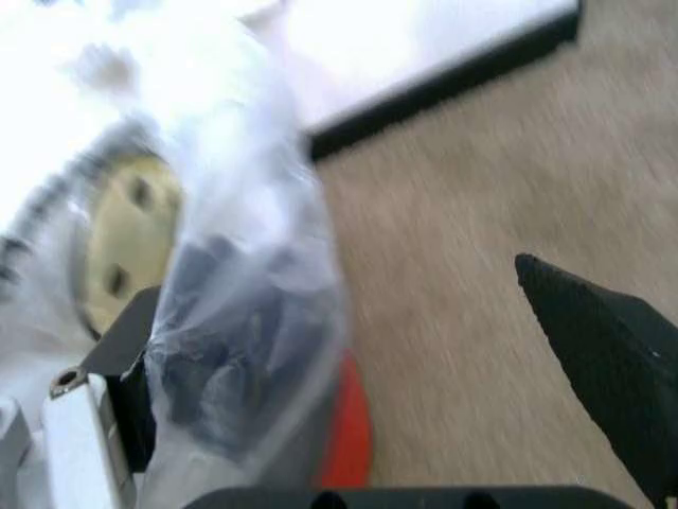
Q1. Estimate the camera's range to the spot at column 549, row 361.
A1. That's 336 millimetres.

Q2. which is deeper the spot at column 364, row 126 or the spot at column 537, row 191
A2. The more distant is the spot at column 364, row 126.

Q3. How much distance separates the camera from the spot at column 474, row 82?
A3. 507 millimetres or so.

Q4. camera to the spot at column 407, row 352 distance pls
A4. Roughly 385 millimetres from the viewpoint.

Q5. Tell me the distance between the camera and the spot at column 660, row 45.
A5. Approximately 444 millimetres.

Q6. Please tell me the depth of the spot at column 595, row 42 as seen from the camera.
A6. I'd estimate 477 millimetres.

